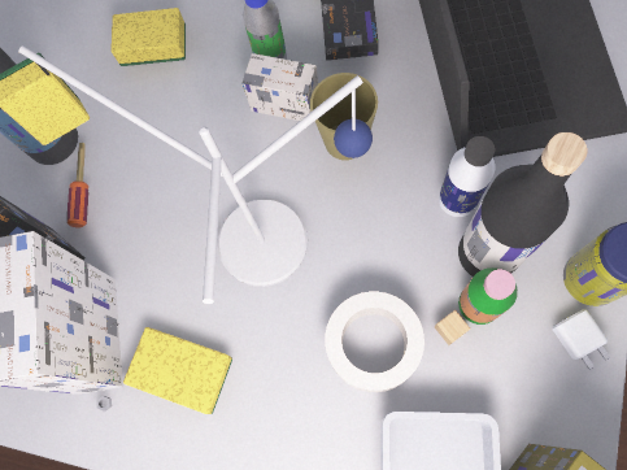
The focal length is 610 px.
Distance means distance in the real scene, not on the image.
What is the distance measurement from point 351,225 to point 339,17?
297 mm

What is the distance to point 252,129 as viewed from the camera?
2.771ft

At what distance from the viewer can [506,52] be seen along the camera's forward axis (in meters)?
0.837

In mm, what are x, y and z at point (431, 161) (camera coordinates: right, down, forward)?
(157, -97, 811)

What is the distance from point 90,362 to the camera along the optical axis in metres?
0.667

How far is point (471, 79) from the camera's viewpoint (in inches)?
32.63

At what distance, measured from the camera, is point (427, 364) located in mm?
733

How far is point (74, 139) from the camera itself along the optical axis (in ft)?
2.788

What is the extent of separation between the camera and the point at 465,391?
28.37 inches

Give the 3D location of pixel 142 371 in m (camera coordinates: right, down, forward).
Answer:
(-0.208, 0.167, 0.728)

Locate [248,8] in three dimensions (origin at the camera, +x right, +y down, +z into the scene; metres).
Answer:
(-0.081, -0.282, 0.760)

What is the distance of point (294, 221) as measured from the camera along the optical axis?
0.785 metres

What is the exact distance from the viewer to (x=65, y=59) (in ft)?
2.958
